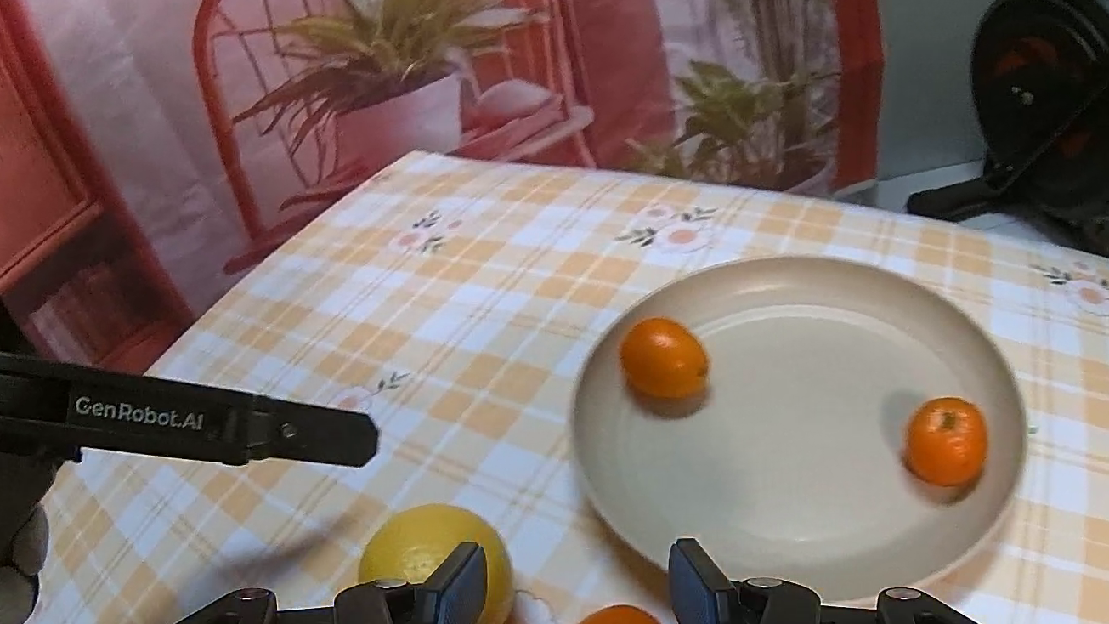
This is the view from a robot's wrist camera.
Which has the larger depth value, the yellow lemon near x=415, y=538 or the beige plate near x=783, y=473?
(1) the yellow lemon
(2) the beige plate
2

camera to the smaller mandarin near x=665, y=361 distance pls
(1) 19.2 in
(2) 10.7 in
2

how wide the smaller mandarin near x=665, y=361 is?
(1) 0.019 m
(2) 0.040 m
2

